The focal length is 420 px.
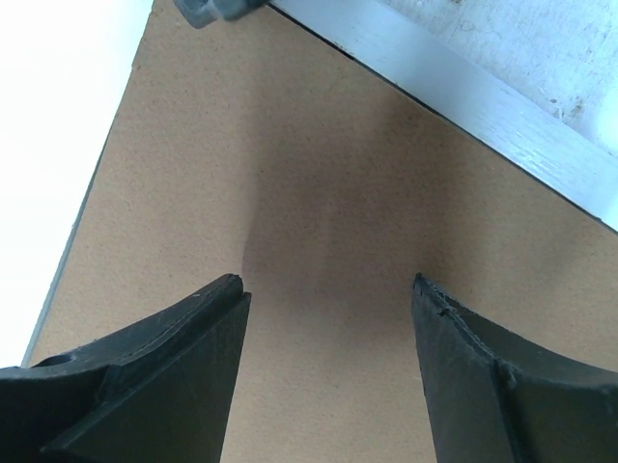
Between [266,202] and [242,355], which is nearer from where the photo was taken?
[266,202]

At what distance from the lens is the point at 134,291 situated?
174 mm

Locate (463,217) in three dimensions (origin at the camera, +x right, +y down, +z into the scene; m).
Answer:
(0.052, -0.005, 0.137)

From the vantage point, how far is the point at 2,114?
7.24 inches

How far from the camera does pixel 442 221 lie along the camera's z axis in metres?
0.139

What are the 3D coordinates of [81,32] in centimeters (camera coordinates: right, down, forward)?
(-8.7, -7.6, 16.6)

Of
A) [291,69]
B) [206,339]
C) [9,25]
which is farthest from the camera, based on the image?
[9,25]

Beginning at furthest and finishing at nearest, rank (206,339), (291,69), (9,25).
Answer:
1. (9,25)
2. (291,69)
3. (206,339)

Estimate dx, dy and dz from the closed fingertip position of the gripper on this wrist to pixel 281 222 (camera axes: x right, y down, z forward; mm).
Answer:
(-16, -22, 2)

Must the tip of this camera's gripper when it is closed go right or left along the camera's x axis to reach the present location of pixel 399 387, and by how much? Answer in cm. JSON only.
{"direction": "right", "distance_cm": 3.0}

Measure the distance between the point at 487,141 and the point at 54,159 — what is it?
174mm

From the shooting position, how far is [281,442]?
185 mm

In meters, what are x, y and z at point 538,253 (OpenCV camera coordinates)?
(0.077, 0.007, 0.135)

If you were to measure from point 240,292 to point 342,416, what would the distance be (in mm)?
74

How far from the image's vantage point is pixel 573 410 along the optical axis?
43 mm

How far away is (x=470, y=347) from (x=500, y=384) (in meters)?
0.019

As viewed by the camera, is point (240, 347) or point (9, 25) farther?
point (9, 25)

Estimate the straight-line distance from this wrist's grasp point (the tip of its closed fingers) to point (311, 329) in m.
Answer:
0.024

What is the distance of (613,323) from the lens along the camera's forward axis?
13.7 cm

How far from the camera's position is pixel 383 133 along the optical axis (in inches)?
5.24

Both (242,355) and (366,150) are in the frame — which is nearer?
(366,150)

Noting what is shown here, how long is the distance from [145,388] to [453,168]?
0.347ft

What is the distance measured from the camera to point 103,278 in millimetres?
175

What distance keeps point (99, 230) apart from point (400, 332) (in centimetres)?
12.2

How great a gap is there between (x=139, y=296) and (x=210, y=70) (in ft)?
0.309

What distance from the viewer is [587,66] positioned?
136 millimetres

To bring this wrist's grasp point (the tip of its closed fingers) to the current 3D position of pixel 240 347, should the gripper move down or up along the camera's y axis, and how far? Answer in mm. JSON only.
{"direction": "down", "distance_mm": 20}
